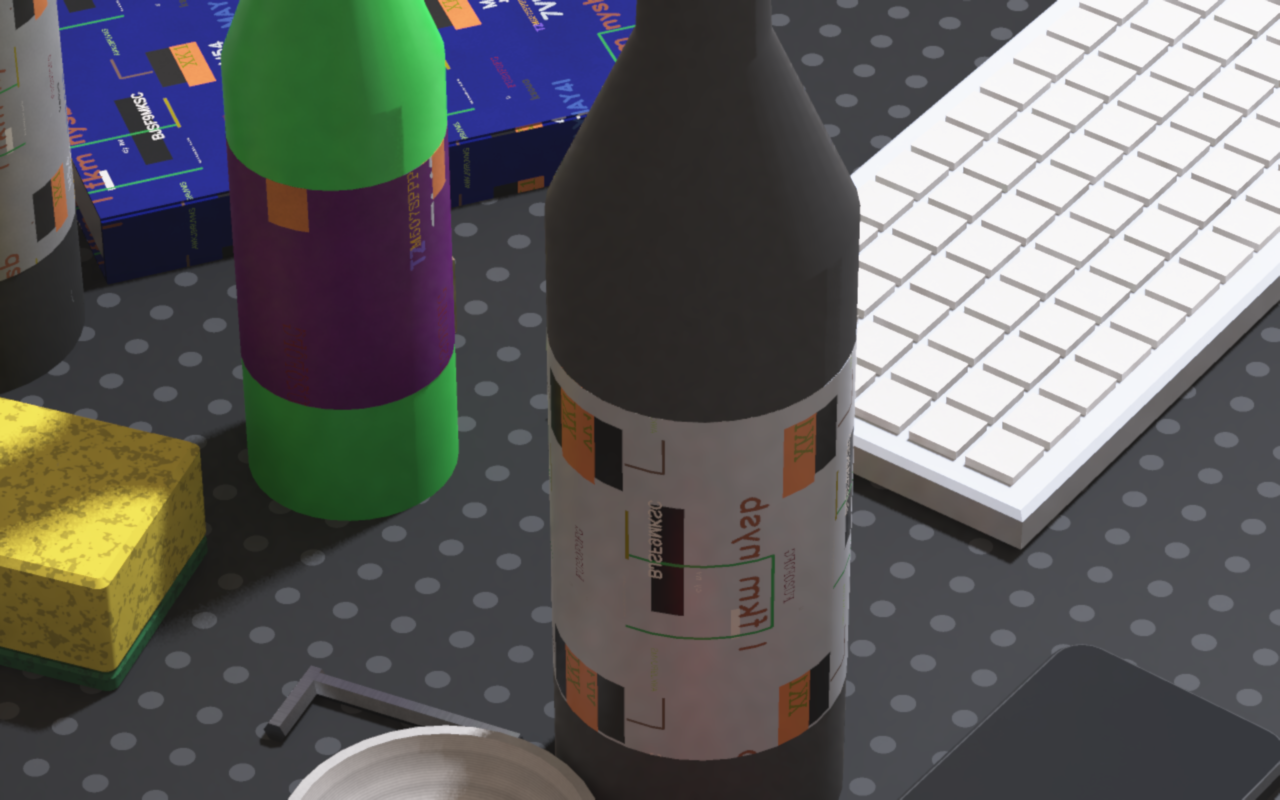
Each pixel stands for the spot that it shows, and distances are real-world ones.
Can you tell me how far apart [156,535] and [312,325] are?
0.071 metres

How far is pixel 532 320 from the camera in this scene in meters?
1.442

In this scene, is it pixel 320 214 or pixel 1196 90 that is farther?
pixel 1196 90

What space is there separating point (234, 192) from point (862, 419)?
0.634ft

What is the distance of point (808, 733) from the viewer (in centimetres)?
124.6

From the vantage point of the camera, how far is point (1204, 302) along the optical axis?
142.4 cm

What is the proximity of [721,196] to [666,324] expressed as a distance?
3.4 centimetres

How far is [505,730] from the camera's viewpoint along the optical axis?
1295 mm

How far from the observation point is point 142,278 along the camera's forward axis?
4.784 ft

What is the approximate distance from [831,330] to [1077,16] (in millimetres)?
390

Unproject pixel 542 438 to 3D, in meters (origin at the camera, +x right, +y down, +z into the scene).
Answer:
(-0.028, 0.011, 1.399)

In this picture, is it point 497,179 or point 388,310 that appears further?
point 497,179

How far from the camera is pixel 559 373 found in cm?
118.6

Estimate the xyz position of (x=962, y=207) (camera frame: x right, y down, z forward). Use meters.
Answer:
(0.096, -0.057, 1.456)

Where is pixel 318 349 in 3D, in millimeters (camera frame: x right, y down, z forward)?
(-88, -14, 1333)

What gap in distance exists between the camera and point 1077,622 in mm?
1336

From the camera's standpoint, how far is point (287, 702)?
51.33 inches

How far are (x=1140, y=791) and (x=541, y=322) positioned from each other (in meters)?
0.263

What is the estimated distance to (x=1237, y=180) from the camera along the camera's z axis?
1.466m

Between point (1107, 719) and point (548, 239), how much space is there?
0.747 ft
